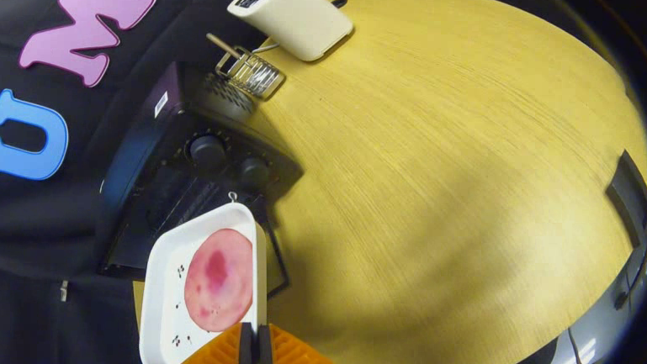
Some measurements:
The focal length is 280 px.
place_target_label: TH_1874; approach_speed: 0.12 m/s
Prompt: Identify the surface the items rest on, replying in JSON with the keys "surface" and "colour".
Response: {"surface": "wooden table", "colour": "light yellow-brown"}

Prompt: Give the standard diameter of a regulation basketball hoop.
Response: 18 inches (about 46 cm)

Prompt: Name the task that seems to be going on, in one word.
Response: Cooking

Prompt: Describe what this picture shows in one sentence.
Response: An orange gripper is at a white tray with a round pink item in it, beside a black appliance with knobs on a wooden table, with large colourful letters on dark fabric nearby.

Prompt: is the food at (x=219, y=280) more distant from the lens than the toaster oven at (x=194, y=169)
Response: no

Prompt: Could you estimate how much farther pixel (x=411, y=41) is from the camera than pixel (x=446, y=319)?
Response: 133 millimetres

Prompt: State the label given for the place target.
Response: TH_1874

